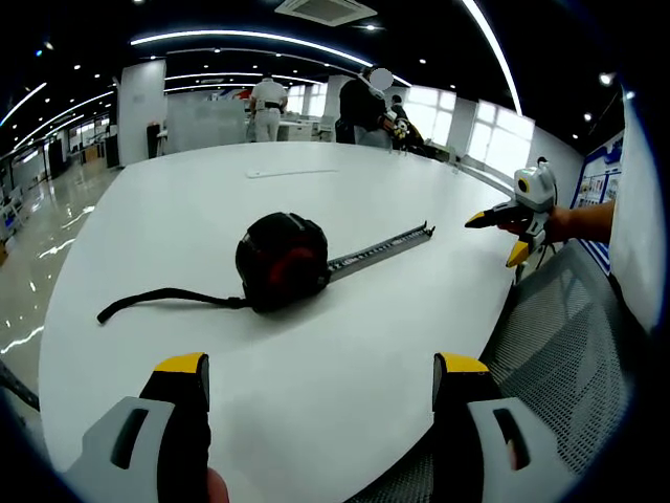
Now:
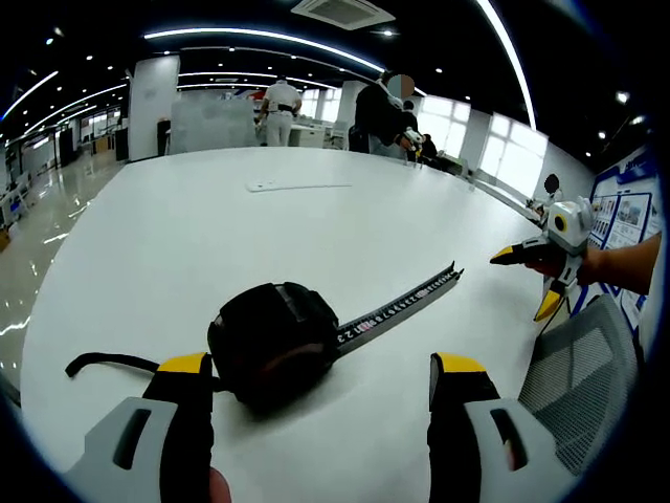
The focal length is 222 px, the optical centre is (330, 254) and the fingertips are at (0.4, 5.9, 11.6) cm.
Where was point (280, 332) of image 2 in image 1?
[287, 236]
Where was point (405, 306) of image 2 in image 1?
[383, 250]
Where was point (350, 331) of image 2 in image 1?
[338, 264]
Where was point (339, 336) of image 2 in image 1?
[330, 267]
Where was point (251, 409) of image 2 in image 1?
[263, 317]
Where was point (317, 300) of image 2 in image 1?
[312, 223]
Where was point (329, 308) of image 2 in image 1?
[321, 230]
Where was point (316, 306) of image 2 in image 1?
[312, 225]
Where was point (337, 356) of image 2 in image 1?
[329, 279]
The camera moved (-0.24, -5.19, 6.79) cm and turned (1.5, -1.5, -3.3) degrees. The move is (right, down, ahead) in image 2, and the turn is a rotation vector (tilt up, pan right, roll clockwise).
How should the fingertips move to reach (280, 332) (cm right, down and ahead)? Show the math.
Same point in image 1: (287, 236)
Lens distortion: small
Corrected for the turn = (287, 236) rotated by (-1.5, 1.5, 3.3) degrees = (294, 240)
Shift in y = 240 - 332 = -92 px
Pixels from centre = 240 - 254 = -14 px
Depth = (focal length · move down - pixels from centre · move ahead) / shift = (222 · (-5.19) - (-14) · 6.79) / (-92) = (-1152.18 - (-95.06)) / (-92) = -1057.12 / (-92) = 11.5 cm
Right of the camera ≈ -2.7 cm
Down from the camera ≈ 4.2 cm
From the fingertips = (right, down, depth) - fingertips = (-2.7, 4.2, 11.5) - (0.4, 5.9, 11.6) = (-3.1, -1.7, -0.1) cm
Would closing now pinch that exact spot? maybe
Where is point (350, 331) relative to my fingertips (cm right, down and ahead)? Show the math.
Same point in image 1: (338, 264)
Lens distortion: small
Corrected for the turn = (338, 264) rotated by (-1.5, 1.5, 3.3) degrees = (343, 270)
Shift in y = 270 - 331 = -61 px
Pixels from centre = 270 - 254 = 16 px
Depth = (focal length · move down - pixels from centre · move ahead) / shift = (222 · (-5.19) - 16 · 6.79) / (-61) = (-1152.18 - 108.64) / (-61) = -1260.82 / (-61) = 20.7 cm
Right of the camera ≈ 1.9 cm
Down from the camera ≈ 7.5 cm
From the fingertips = (right, down, depth) - fingertips = (1.9, 7.5, 20.7) - (0.4, 5.9, 11.6) = (1.5, 1.6, 9.1) cm
Would closing now pinch that exact spot? no
